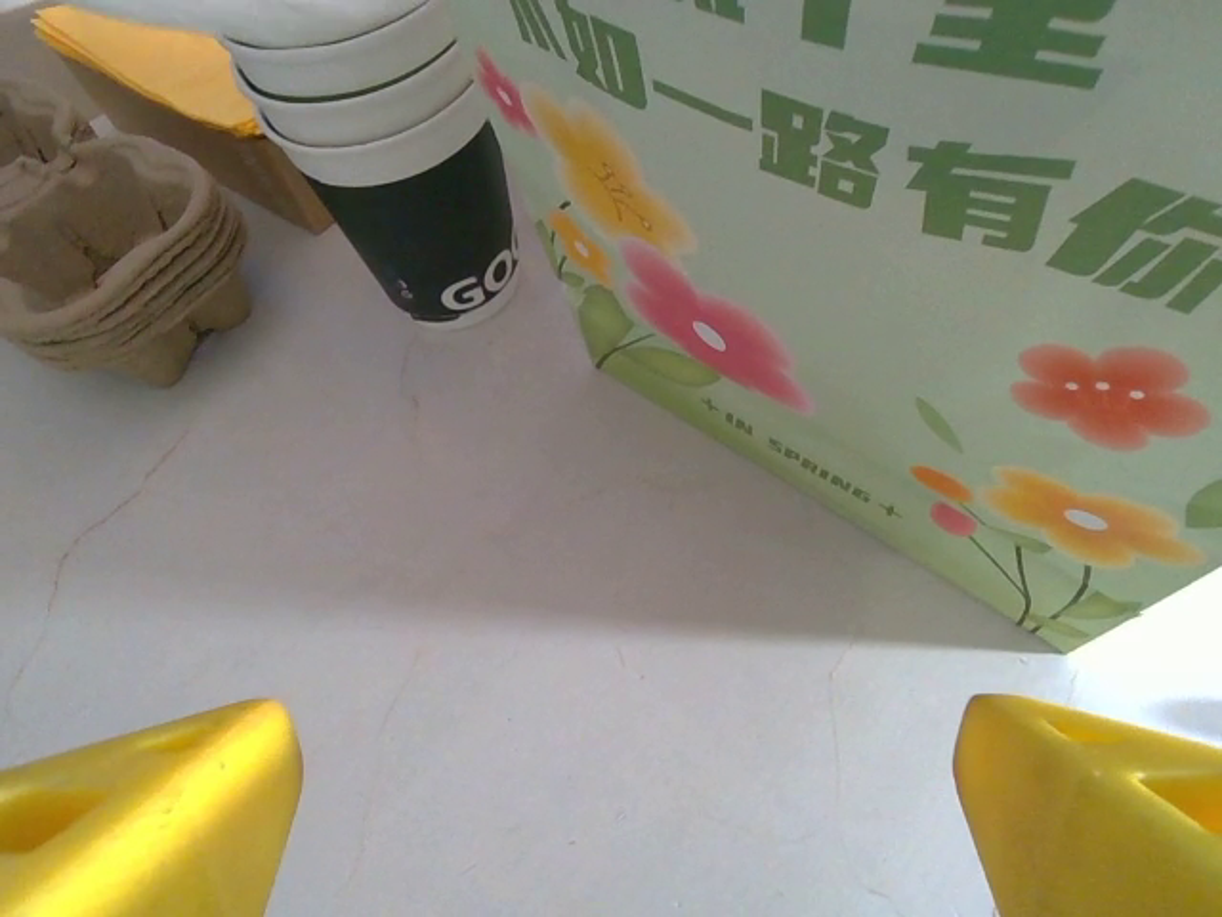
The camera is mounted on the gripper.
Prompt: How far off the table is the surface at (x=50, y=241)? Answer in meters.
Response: 0.053

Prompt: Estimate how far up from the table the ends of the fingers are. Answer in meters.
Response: 0.161

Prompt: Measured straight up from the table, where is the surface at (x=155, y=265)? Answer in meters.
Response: 0.066

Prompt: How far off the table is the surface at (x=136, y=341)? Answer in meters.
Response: 0.045

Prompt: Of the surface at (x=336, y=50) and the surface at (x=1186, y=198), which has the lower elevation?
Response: surface at (x=336, y=50)

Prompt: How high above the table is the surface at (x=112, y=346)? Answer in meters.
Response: 0.048

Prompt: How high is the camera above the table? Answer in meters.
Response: 0.258

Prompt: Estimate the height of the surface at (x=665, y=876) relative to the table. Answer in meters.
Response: 0.000

